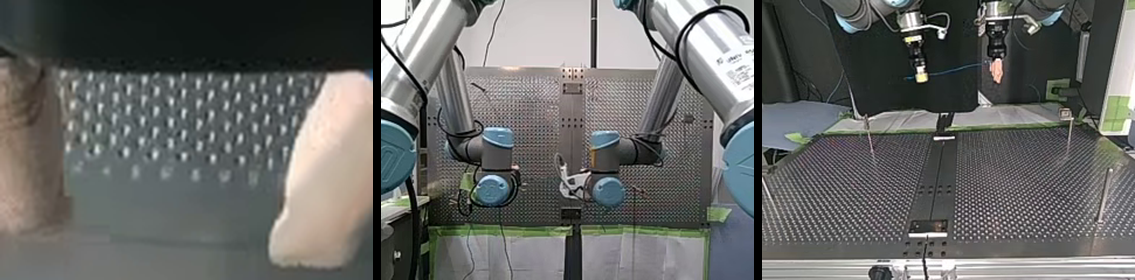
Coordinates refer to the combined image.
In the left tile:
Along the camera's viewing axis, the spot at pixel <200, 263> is 54 centimetres out.
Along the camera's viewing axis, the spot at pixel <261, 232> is 56 centimetres out.
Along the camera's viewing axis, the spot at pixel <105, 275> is 53 centimetres out.
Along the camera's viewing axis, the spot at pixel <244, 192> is 58 centimetres out.
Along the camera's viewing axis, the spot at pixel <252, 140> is 62 centimetres out.
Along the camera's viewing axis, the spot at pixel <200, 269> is 54 centimetres out.
